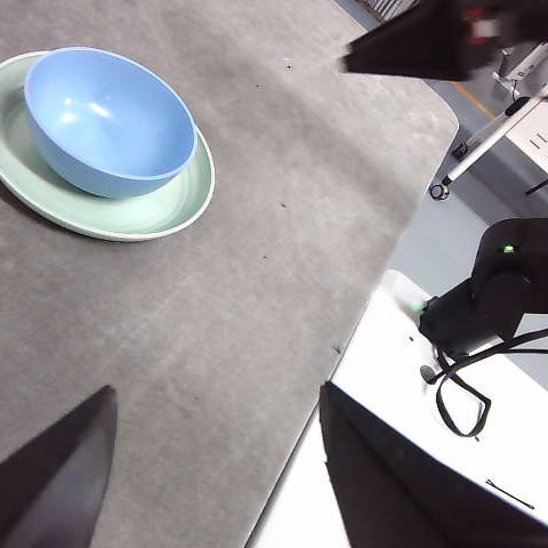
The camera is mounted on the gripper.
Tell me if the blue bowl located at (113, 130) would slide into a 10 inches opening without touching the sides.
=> yes
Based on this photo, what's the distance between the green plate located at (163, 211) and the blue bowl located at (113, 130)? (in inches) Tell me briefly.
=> approx 3.6 inches
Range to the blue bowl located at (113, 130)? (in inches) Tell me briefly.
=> That's 18.5 inches.
